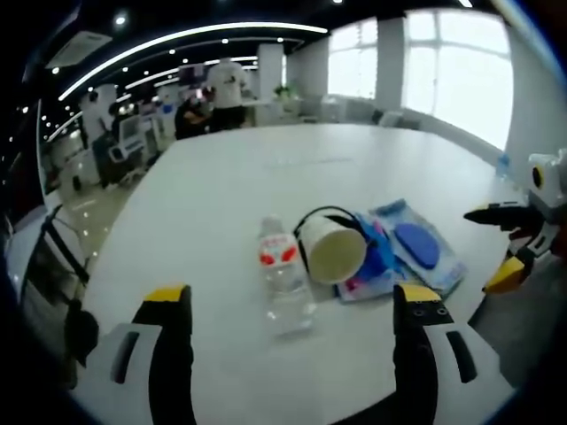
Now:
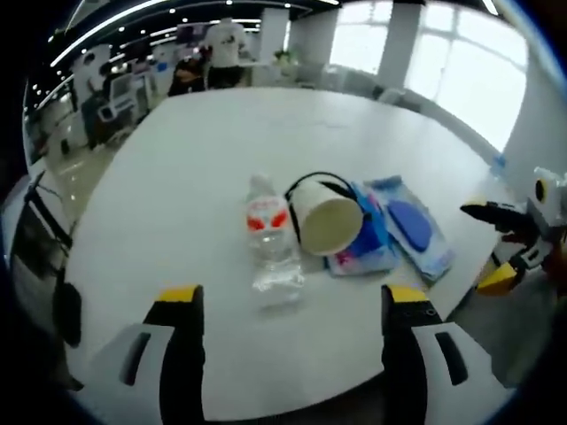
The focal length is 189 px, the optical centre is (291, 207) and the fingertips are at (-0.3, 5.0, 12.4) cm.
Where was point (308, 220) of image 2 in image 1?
[314, 253]
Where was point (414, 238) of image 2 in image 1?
[422, 257]
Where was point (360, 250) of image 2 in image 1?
[368, 275]
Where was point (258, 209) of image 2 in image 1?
[269, 246]
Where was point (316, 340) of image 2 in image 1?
[330, 363]
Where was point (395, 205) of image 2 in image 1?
[401, 228]
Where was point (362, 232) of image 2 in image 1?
[368, 258]
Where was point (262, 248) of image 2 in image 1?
[274, 280]
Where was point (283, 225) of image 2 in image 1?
[292, 259]
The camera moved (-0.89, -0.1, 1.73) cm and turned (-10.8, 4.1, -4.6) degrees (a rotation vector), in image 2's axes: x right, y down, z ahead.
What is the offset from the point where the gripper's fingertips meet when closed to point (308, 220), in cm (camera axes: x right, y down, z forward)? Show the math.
Same point in image 1: (314, 253)
Lens distortion: small
Corrected for the turn = (314, 253) rotated by (10.8, -4.1, 4.6) degrees = (298, 217)
Shift in x = 298 - 308 = -10 px
Pixels from centre = 298 - 291 = 7 px
Depth = (focal length * move right - pixels from centre * move ahead) / shift = (189 * (-0.89) - 7 * 1.73) / (-10) = (-168.21 - 12.11) / (-10) = -180.32 / (-10) = 18.0 cm
Right of the camera = (x - centre x) * depth / focal length = (308 - 291) * 18.0 / 189 = 1.6 cm
Down from the camera = (y - centre y) * depth / focal length = (220 - 207) * 18.0 / 189 = 1.2 cm
From the fingertips = (right, down, depth) - fingertips = (1.6, 1.2, 18.0) - (-0.3, 5.0, 12.4) = (1.9, -3.8, 5.6) cm
Between the fingers? no
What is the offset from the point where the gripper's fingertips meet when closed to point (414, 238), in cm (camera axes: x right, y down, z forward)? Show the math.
Same point in image 1: (422, 257)
Lens distortion: too large to triangulate
Estimated depth ≈ 25.7 cm
Right of the camera ≈ 20.1 cm
Down from the camera ≈ 5.0 cm
From the fingertips = (right, down, depth) - fingertips = (20.1, 5.0, 25.7) - (-0.3, 5.0, 12.4) = (20.4, 0.0, 13.3) cm
Between the fingers? no
